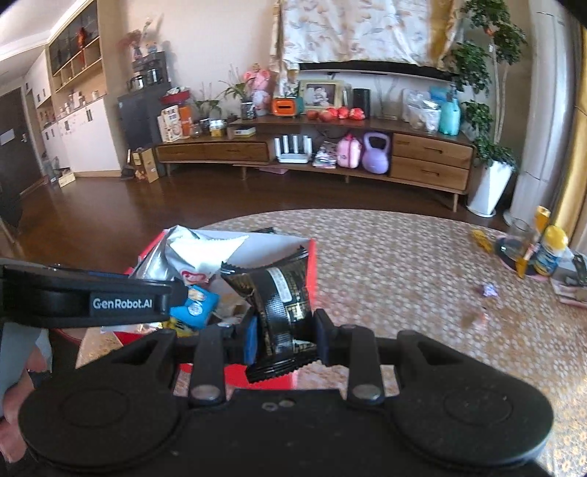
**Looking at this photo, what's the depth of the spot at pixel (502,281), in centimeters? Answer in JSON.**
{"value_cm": 43.1}

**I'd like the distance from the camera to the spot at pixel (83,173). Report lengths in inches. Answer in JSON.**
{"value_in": 116.7}

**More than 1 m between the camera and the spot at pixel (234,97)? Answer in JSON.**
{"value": true}

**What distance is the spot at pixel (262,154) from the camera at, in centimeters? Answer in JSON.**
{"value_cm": 186.5}

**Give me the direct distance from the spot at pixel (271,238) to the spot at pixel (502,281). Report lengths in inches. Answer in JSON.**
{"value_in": 18.7}

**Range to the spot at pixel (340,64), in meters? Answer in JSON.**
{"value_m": 1.504}

